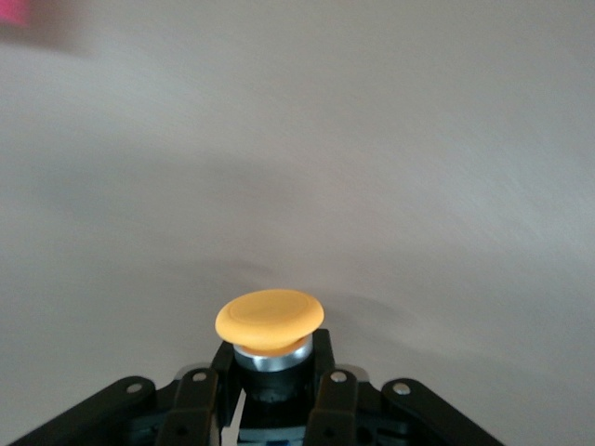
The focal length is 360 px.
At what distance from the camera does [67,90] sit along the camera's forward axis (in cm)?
18.0

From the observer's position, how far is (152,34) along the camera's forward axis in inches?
6.87

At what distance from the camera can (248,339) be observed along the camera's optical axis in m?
0.12

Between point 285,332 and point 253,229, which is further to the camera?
point 253,229

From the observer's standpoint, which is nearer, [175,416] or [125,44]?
[175,416]

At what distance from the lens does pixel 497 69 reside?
16.5cm

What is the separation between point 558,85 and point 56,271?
10.52 inches

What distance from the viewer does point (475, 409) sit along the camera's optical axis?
0.605 ft

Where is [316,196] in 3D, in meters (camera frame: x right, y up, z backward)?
(0.008, 0.015, -0.178)

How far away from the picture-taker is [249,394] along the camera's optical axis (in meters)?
0.12

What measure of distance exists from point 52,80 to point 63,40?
2.0cm

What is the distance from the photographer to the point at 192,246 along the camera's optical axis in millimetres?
186

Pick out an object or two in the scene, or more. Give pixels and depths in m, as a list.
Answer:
- button (270, 319): 0.120 m

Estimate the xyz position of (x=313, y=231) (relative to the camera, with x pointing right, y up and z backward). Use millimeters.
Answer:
(7, -2, -180)

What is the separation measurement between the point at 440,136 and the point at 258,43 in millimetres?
97

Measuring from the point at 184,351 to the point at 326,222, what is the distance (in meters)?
0.10

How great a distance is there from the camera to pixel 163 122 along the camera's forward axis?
17.9 cm

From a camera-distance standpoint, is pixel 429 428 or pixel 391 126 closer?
pixel 429 428
